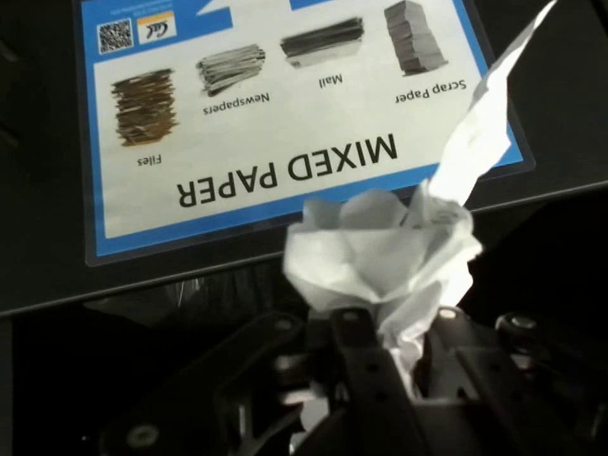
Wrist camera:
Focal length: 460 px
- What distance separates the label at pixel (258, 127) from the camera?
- about 318 mm
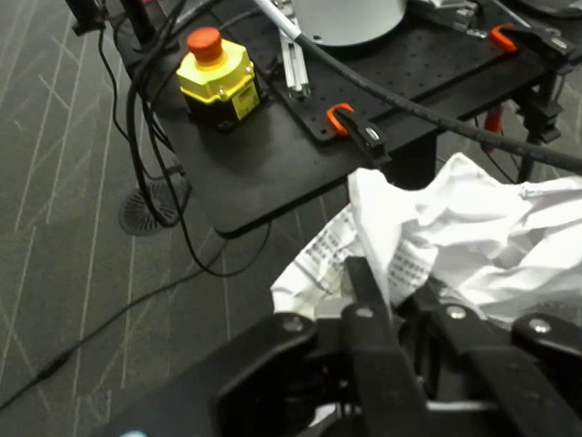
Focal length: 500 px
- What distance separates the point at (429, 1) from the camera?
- about 615 mm
